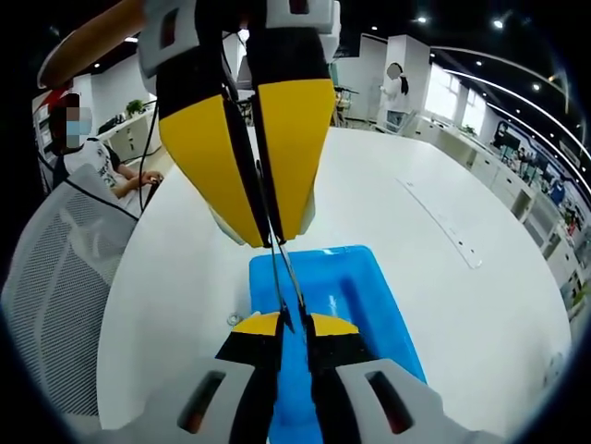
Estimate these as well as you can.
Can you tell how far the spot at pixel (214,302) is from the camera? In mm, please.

189

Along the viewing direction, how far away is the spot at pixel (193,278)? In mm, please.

208

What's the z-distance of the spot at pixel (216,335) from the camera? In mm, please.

163

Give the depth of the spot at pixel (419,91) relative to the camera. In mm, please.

2803

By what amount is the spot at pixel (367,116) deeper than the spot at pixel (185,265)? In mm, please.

3568

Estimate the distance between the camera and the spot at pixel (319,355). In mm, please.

66

